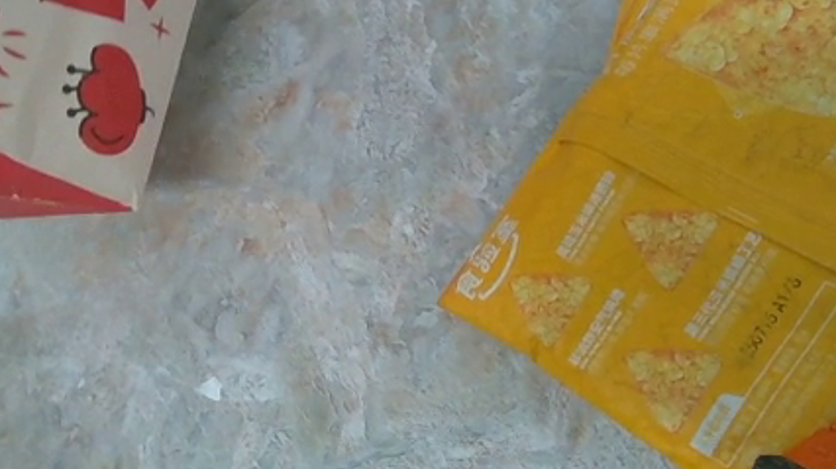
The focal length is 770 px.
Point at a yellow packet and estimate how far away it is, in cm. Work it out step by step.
Pixel: (707, 336)
Edges: (652, 444), (757, 236)
Size in the image = sqrt((757 - 652)**2 + (444 - 236)**2) = 233 px
Real size ~ 5.4 cm
Depth = focal length * real size / size in the image = 770 * 5.4 / 233 = 17.8 cm
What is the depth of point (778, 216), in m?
0.175
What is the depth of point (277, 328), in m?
0.278
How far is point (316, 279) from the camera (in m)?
0.274
